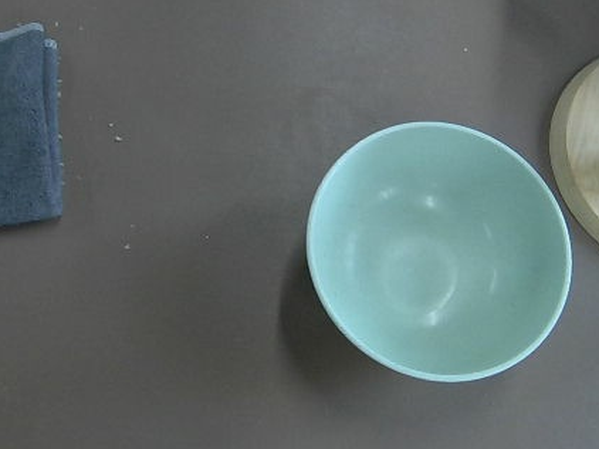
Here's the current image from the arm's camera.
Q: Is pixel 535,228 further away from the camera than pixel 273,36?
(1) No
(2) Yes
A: 1
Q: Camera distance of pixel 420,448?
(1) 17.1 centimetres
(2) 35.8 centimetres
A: 2
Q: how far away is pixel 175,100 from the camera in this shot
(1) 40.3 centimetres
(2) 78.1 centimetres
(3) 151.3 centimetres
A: 1
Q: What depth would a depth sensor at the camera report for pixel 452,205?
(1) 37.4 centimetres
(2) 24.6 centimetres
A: 1
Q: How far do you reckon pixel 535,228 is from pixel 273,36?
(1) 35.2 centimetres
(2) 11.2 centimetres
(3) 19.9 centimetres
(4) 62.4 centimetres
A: 3
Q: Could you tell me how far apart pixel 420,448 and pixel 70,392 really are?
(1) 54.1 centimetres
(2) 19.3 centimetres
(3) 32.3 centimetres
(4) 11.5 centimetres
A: 2
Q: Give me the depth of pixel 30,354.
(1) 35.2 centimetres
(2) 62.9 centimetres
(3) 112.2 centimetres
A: 1
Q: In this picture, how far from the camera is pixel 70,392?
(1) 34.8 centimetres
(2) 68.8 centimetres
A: 1
